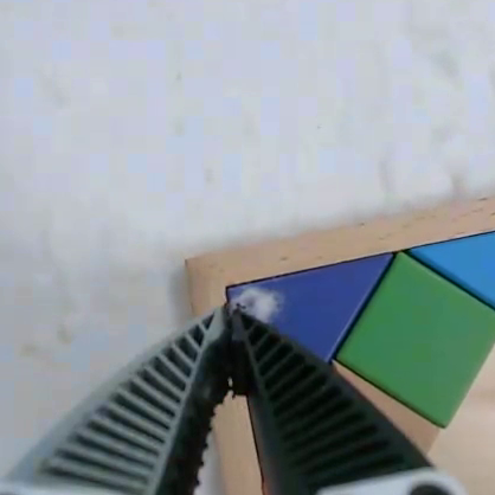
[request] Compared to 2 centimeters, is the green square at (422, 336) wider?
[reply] yes
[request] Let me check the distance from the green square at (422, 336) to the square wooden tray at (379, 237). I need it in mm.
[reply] about 30 millimeters
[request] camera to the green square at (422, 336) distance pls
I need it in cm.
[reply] about 15 centimeters
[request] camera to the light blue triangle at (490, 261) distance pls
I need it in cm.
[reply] about 15 centimeters
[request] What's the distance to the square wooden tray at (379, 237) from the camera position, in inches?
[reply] about 6 inches
